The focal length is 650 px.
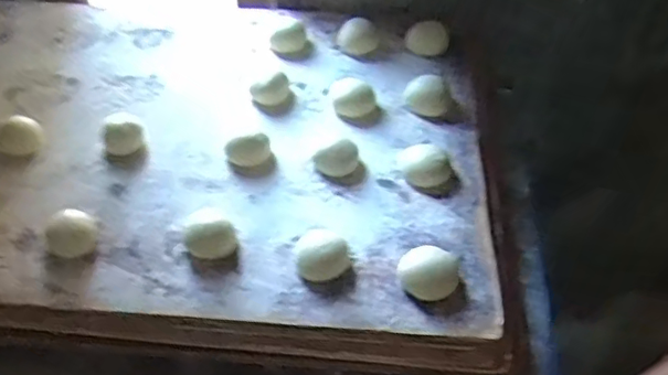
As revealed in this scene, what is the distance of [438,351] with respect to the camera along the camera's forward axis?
51.5 cm

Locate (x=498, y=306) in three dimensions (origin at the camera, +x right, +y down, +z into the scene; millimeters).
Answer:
(129, 94, 523)

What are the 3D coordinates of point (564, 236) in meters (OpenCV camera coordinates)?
(0.381, 0.083, 1.119)

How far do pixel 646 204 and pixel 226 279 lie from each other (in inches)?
30.49

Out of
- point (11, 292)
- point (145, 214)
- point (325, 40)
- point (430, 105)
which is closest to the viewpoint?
point (11, 292)

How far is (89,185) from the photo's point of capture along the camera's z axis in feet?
1.96

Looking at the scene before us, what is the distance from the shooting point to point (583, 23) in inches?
32.26

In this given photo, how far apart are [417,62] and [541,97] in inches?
10.56

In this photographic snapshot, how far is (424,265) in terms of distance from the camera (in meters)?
0.53

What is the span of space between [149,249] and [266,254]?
103 millimetres

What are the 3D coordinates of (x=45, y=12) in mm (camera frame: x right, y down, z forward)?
(-362, -220, 791)

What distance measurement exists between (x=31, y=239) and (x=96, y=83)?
0.22 metres

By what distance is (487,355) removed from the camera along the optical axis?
51.2 cm

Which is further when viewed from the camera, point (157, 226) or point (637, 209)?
point (637, 209)

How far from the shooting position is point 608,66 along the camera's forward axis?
868 mm

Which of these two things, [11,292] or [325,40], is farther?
[325,40]

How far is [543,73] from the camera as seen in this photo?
88.6 cm

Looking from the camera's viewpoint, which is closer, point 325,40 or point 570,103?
point 325,40

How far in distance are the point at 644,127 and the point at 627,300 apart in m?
0.40

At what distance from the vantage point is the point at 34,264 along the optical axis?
533mm

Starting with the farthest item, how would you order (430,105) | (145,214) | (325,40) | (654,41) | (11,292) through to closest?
(654,41) → (325,40) → (430,105) → (145,214) → (11,292)

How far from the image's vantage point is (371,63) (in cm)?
72.2

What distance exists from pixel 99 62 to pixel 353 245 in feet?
1.25
